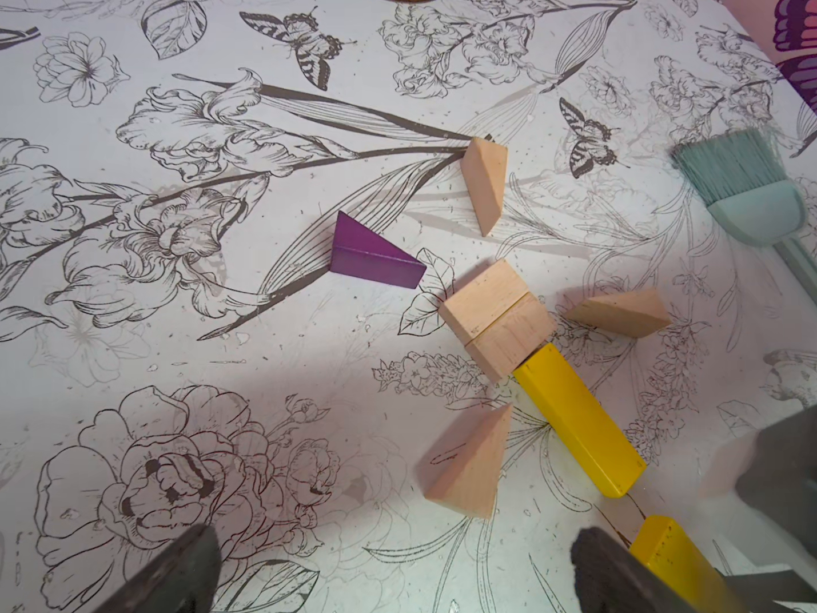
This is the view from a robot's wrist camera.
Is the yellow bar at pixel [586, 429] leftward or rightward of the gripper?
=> Right, no doubt.
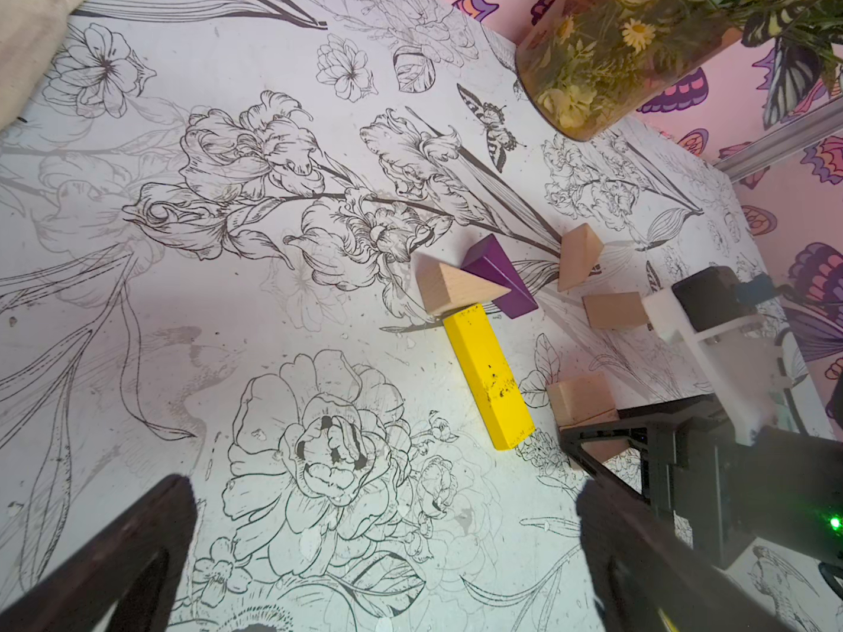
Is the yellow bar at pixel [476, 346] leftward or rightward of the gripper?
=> Right, no doubt.
